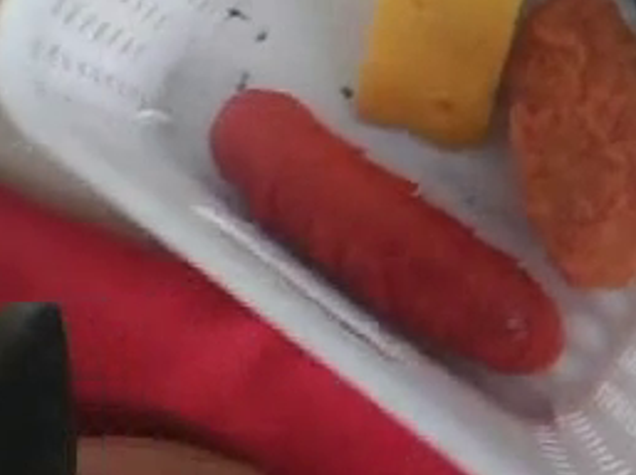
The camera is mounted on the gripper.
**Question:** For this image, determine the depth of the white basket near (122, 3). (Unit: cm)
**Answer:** 25.6

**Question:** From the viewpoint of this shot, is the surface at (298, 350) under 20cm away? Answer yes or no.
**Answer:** no

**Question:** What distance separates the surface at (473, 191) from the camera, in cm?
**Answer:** 29.6

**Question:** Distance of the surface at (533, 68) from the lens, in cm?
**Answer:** 27.4

